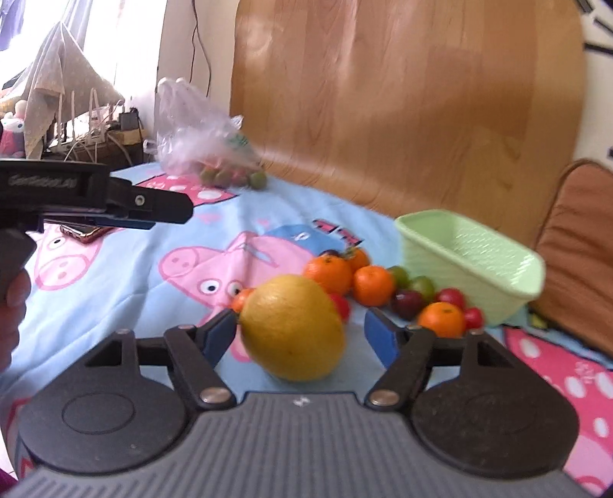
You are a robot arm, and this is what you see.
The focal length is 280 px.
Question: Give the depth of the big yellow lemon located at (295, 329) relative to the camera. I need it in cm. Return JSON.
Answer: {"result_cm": 14.6}

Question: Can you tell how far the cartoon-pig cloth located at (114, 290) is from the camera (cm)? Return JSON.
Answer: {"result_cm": 21.6}

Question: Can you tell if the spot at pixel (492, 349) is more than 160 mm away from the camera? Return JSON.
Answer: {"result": false}

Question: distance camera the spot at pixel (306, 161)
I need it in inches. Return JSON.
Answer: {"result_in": 24.1}

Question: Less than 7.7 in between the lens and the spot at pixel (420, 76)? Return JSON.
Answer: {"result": false}

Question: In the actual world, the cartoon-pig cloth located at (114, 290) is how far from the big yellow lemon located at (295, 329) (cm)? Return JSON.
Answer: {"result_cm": 17.8}

